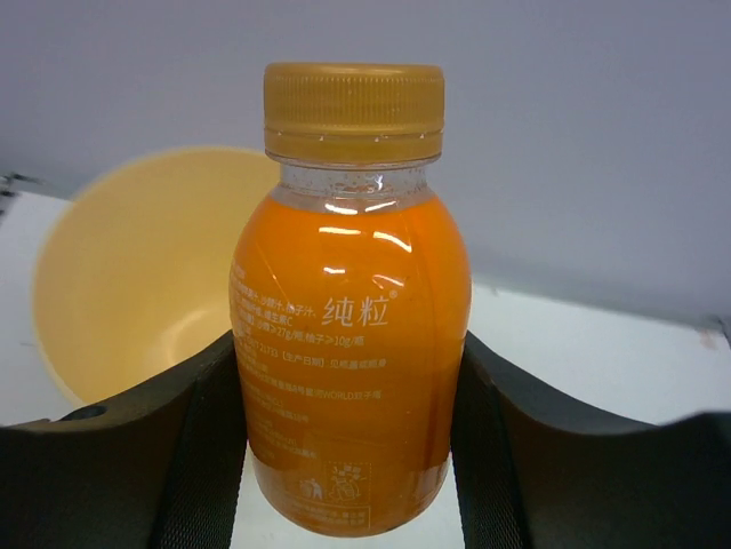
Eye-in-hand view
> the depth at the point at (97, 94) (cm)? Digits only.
46.7
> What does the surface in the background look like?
A plain white surface
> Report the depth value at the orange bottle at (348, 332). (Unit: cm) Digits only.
9.1
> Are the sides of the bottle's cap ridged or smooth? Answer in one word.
Ridged
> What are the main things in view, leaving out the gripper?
A juice bottle and a yellow round object
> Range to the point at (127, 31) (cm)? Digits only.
40.7
